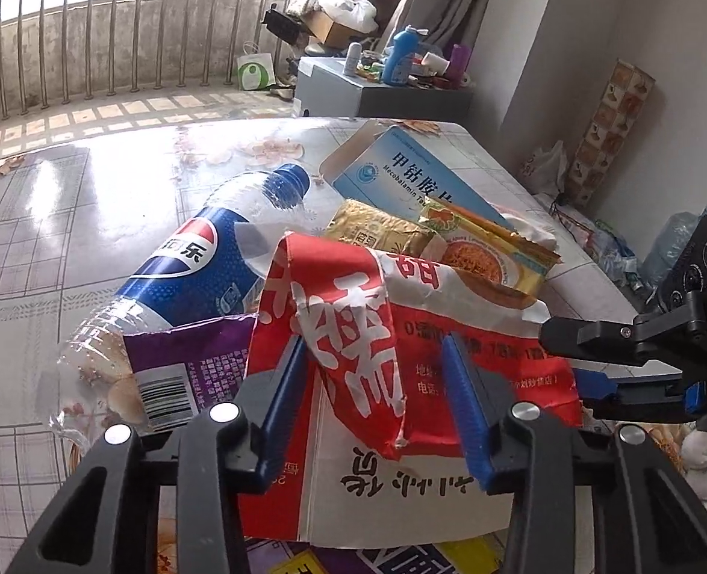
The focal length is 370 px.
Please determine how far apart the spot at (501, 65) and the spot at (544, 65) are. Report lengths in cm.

Looks like 17.9 cm.

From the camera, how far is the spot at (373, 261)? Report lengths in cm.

Roughly 13.4 cm from the viewpoint.

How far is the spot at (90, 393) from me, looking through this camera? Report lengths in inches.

Looks like 6.5 in.

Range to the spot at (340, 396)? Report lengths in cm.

Close to 11.9 cm.

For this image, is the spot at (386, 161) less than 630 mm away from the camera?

yes

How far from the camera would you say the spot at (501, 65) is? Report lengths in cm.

116.8 cm, roughly.

